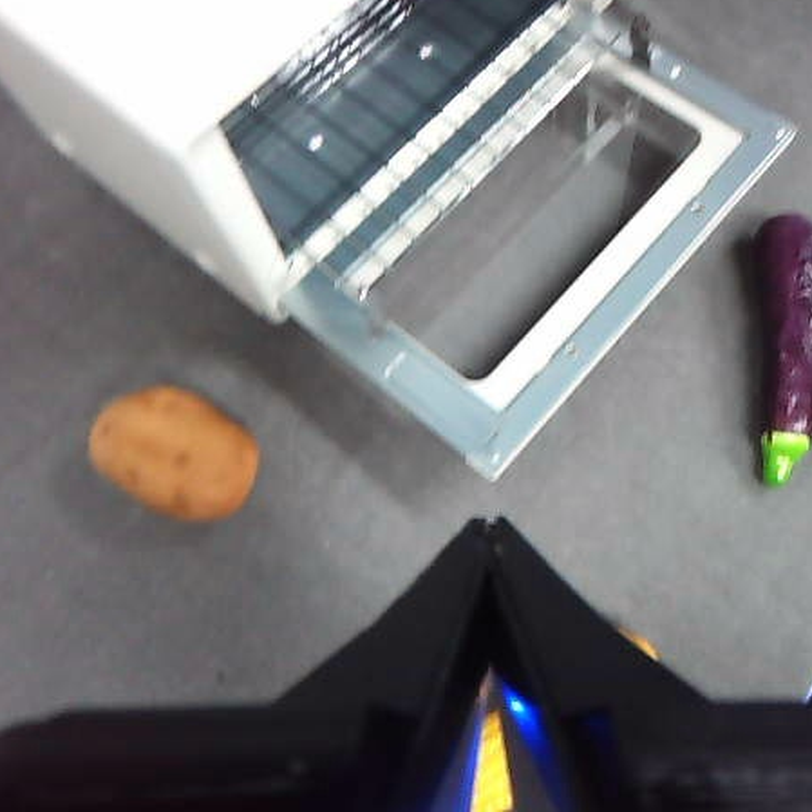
1. how wide the potato at (176, 456) is?
a. 61 mm b. 91 mm
b
2. Range to the potato at (176, 456)?
a. 177 mm b. 432 mm c. 277 mm d. 113 mm
b
3. For this image, determine the depth of the oven at (259, 71).
a. 326 mm b. 628 mm
a
4. The oven at (259, 71) is how far from the potato at (176, 456)?
a. 754 mm b. 207 mm c. 395 mm
b
